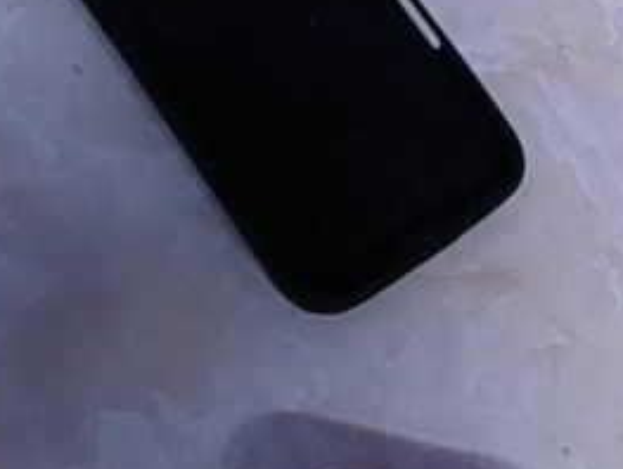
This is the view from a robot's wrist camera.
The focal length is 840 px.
The distance from the camera to pixel x=489, y=202 is 213 millimeters.
Measured in 3D, the distance from pixel x=489, y=202 to pixel x=53, y=67 is 116 millimeters.
Pixel x=95, y=174 sits 196 millimeters from the camera.
Seen from the camera, pixel x=53, y=67 lies at a depth of 201 millimeters.
The actual distance between pixel x=95, y=174 and pixel x=377, y=190 is close to 69 millimeters.
Taking depth into account, pixel x=200, y=268 and pixel x=297, y=356 are 31 millimeters apart.
In camera coordinates, pixel x=200, y=268 has a depth of 196 millimeters.
From where the picture was taken, pixel x=377, y=190 is about 208 millimeters away.
